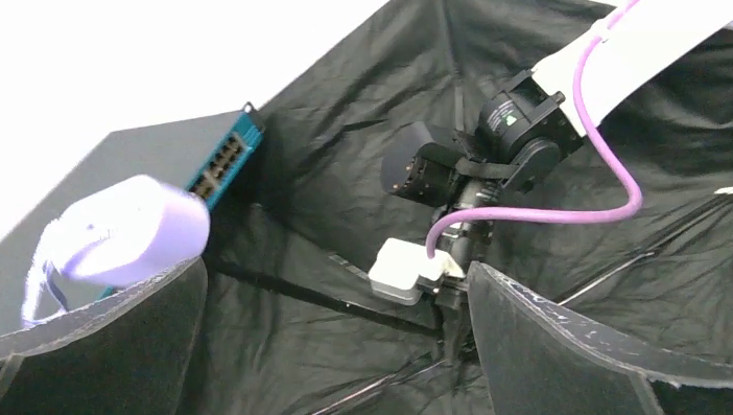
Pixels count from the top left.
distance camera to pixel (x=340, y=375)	63.1 cm
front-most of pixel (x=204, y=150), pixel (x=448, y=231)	Pixel (x=448, y=231)
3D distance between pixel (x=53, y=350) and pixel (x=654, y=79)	55.8 cm
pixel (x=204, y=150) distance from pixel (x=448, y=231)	28.6 cm
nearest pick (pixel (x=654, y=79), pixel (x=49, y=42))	Pixel (x=654, y=79)
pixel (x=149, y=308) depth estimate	10.5 cm
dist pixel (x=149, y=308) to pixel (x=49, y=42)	67.0 cm
